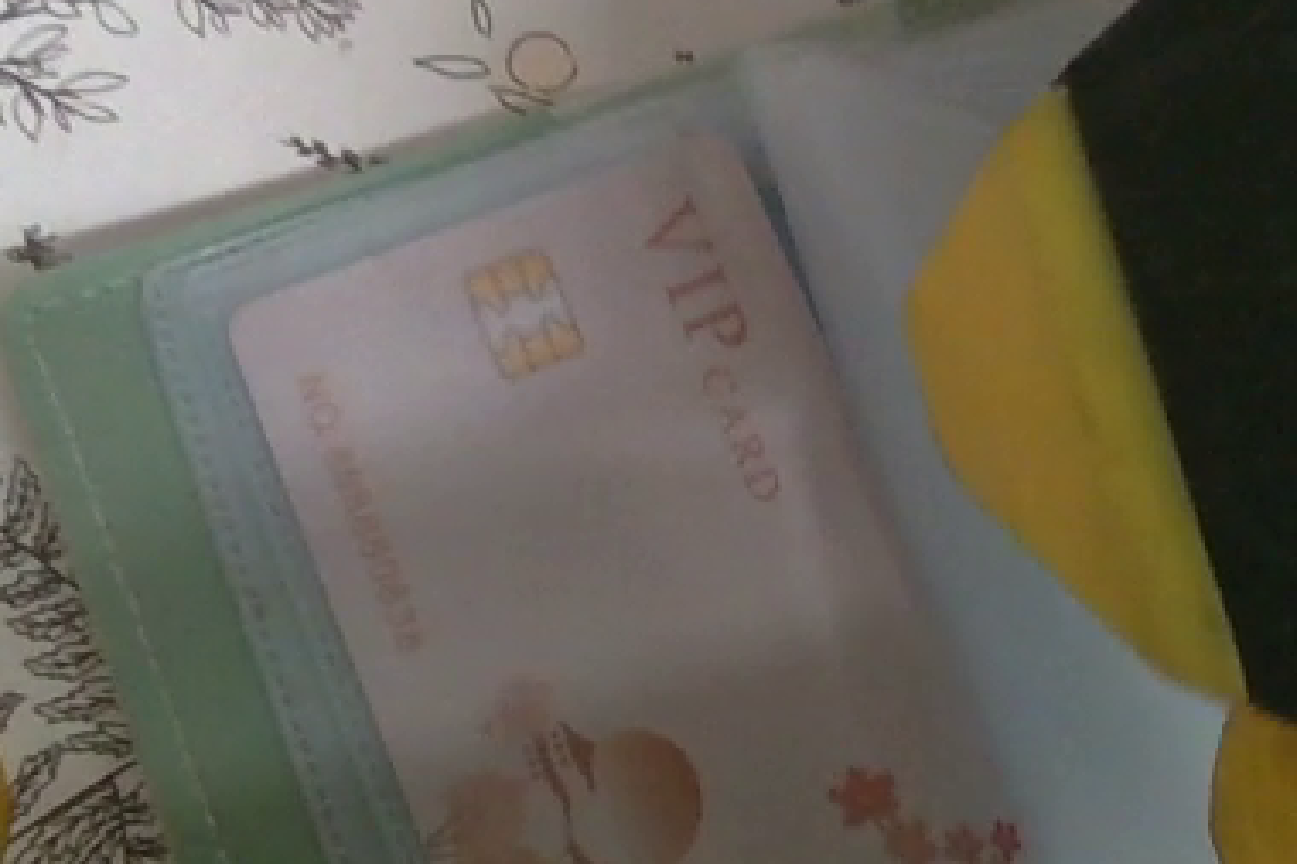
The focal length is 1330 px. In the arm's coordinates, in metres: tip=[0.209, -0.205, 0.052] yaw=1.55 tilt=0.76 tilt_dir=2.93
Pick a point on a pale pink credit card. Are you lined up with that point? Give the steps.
Pale pink credit card: pixel (558, 602)
Where the gripper would land if it went straight down: (601, 724)
Error right in the image ≈ -0.004 m
Error up in the image ≈ 0.011 m
Image right, in the arm's axes = (cos(yaw), sin(yaw)) = (cos(1.55), sin(1.55)) = (0.021, 1.000)
Image up, in the arm's axes = (-sin(yaw), cos(yaw)) = (-1.000, 0.021)
Move = error right × image right + error up × image up = -0.004 × (0.021, 1.000) + 0.011 × (-1.000, 0.021) = (-0.011, -0.004) m
Target = tip + move = (0.209, -0.205) + (-0.011, -0.004) = (0.198, -0.209) m
Length of the move = √((-0.011)² + (-0.004)²) = 0.012 m
Lined up (within 0.02 m)? 0.012 < 0.02, so yes
